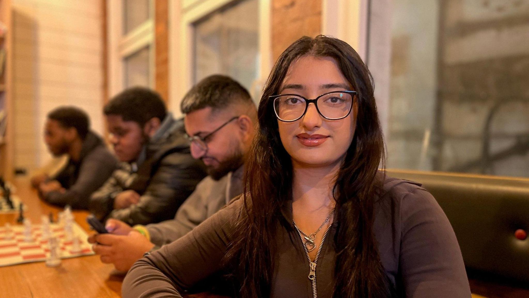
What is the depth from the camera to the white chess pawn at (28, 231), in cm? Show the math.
Edges: (27, 218), (29, 242)
True size across the line of sight ~ 10.3 cm
Size in pixels = sqrt((29 - 27)**2 + (242 - 218)**2) = 24 px
Focal length ~ 400 px
Depth = focal length * true size / size in pixels = 400 * 10.3 / 24 = 171.7 cm
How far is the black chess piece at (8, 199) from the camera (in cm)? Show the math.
Edges: (5, 187), (10, 209)
True size across the line of sight ~ 13.7 cm
Size in pixels = sqrt((10 - 5)**2 + (209 - 187)**2) = 23 px
Depth = focal length * true size / size in pixels = 400 * 13.7 / 23 = 238.3 cm
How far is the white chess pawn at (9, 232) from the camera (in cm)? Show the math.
Edges: (8, 222), (9, 240)
True size across the line of sight ~ 7.7 cm
Size in pixels = sqrt((9 - 8)**2 + (240 - 222)**2) = 18 px
Depth = focal length * true size / size in pixels = 400 * 7.7 / 18 = 171.1 cm
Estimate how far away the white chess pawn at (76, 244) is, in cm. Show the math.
Edges: (77, 236), (76, 253)
True size across the line of sight ~ 6.7 cm
Size in pixels = sqrt((77 - 76)**2 + (253 - 236)**2) = 17 px
Depth = focal length * true size / size in pixels = 400 * 6.7 / 17 = 157.6 cm
